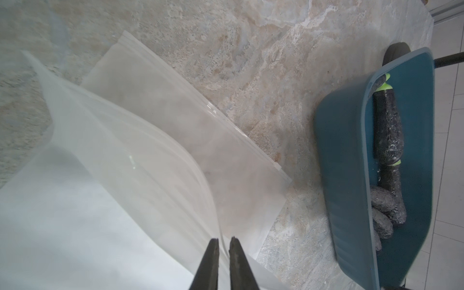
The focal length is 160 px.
Query: Tell me how to nudge the arm so it's aiming right at the teal bin at [344, 120].
Result: Along its own axes, the gripper should go toward the teal bin at [344, 120] by 141 mm right and 33 mm up.
Query: How far does the hand have to reach forward to get level with the teal bin at [344, 120]?
Result: Looking down the gripper's axis, the fingertips are behind the teal bin at [344, 120] by 125 mm.
